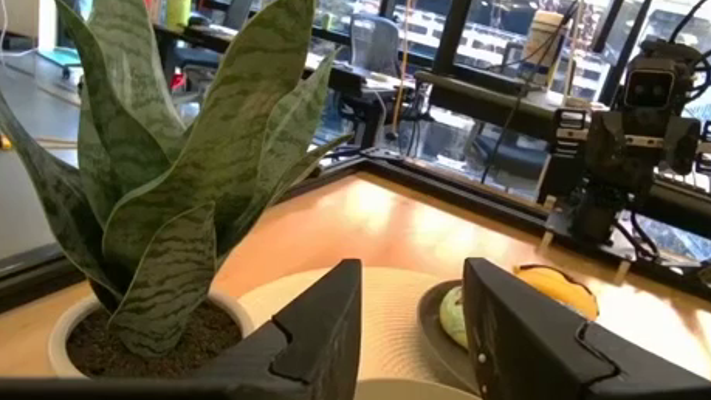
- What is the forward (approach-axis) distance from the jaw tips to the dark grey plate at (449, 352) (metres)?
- Around 0.246 metres forward.
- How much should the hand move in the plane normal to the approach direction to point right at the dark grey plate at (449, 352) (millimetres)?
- To line the gripper up with the dark grey plate at (449, 352) in its own frame, it should move 55 millimetres right and 206 millimetres down.
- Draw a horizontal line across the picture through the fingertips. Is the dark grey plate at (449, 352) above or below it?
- In the picture, the dark grey plate at (449, 352) is below the fingertips.
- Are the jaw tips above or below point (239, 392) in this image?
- The jaw tips appear above point (239, 392) in the image.
